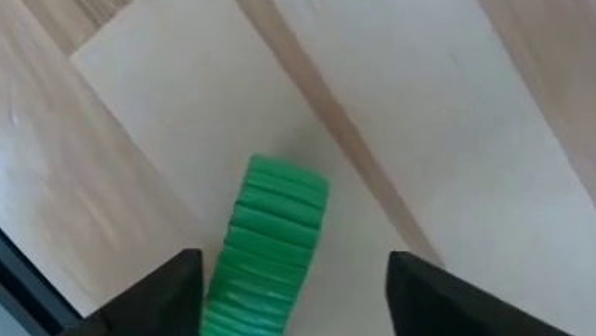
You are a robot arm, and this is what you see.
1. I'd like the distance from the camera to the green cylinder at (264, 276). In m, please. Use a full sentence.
The green cylinder at (264, 276) appears at a camera distance of 0.110 meters.
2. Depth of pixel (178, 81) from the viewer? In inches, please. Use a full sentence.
In camera coordinates, pixel (178, 81) has a depth of 5.0 inches.
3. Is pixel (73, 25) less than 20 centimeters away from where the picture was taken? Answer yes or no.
Yes.
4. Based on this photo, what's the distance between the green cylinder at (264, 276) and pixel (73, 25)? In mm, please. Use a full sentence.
distance from the green cylinder at (264, 276) to pixel (73, 25) is roughly 79 millimeters
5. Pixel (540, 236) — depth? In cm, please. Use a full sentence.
Looking through the camera, pixel (540, 236) is about 13.6 centimeters away.
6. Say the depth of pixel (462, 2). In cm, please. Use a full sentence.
Pixel (462, 2) appears at a camera distance of 11.7 centimeters.
